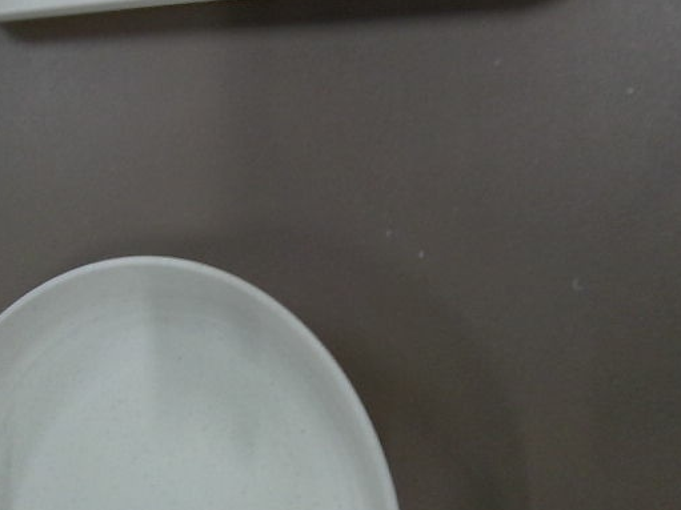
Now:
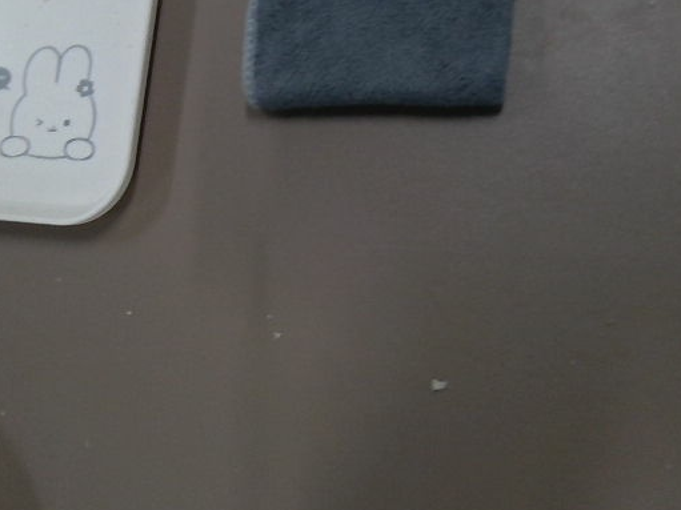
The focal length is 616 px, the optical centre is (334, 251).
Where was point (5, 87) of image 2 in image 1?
out of view
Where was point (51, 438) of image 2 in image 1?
[511, 286]
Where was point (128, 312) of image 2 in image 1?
[628, 94]
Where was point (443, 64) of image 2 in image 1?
out of view
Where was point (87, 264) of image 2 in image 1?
[545, 38]
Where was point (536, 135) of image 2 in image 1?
out of view
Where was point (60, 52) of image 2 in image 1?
out of view
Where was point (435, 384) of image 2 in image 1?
out of view
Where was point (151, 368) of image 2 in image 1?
out of view
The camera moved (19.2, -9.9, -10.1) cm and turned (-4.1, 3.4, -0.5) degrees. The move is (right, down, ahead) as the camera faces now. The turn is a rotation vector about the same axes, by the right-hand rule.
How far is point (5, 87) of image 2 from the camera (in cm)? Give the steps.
In image 1: out of view, so can't triangulate
Depth ≈ 34.4 cm
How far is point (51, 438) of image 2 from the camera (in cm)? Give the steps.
In image 1: (511, 286)
Lens distortion: small
Without the rotation = (511, 286) rotated by (4.1, -3.4, 0.5) degrees = (472, 243)
Disparity in x = 472 - 51 = 421 px
Pixels from centre = 472 - 334 = 138 px
Depth = (focal length * move right - pixels from centre * move ahead) / disparity = (616 * 19.2 - 138 * (-10.1)) / 421 = (11827.2 - (-1393.8)) / 421 = 13221 / 421 = 31.4 cm
